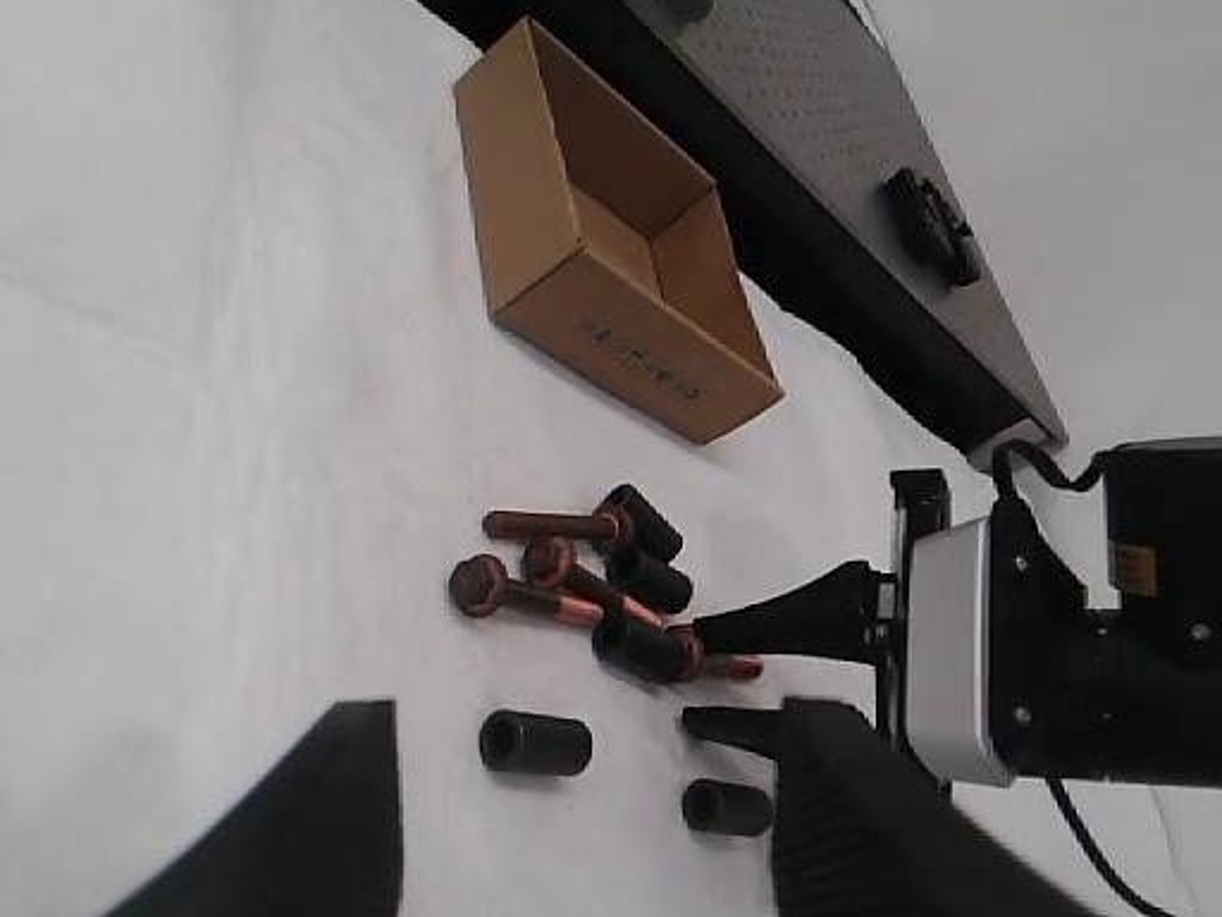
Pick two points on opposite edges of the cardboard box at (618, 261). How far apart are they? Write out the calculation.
Actual size ≈ 18.4 cm
Edge pixels: (459, 120), (775, 401)
Apparent size = √((775 - 459)² + (401 - 120)²) = 423 px
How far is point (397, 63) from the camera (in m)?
0.50
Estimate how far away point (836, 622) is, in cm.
37.4
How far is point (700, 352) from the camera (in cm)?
49.0
